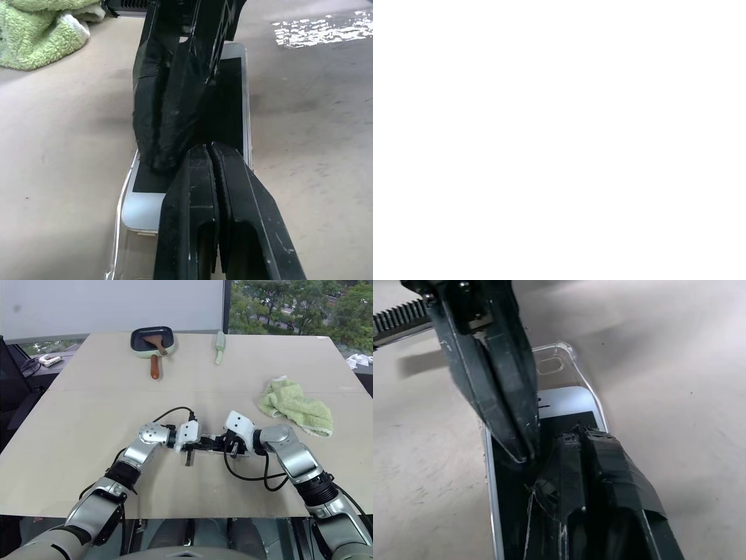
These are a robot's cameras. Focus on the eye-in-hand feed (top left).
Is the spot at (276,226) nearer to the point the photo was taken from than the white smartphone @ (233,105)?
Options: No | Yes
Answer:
Yes
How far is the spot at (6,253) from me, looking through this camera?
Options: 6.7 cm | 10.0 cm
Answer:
10.0 cm
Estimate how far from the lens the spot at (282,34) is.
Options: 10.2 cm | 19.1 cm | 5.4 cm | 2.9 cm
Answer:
19.1 cm
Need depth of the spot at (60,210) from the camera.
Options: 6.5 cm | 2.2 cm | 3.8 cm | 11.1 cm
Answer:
11.1 cm
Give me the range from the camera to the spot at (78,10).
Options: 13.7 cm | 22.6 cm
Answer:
22.6 cm
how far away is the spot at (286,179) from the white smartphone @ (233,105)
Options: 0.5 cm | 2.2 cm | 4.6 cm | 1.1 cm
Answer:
4.6 cm
